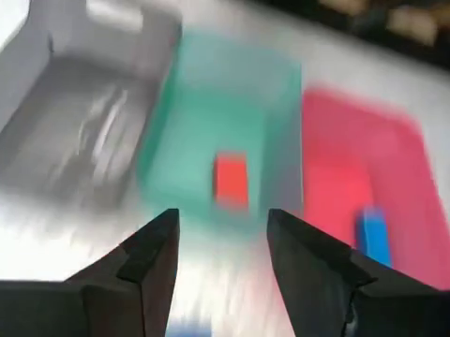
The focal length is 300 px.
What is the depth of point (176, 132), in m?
0.311
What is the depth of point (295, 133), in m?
0.262
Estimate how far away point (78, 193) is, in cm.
25.8
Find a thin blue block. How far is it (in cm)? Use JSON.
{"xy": [372, 230], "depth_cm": 28.5}
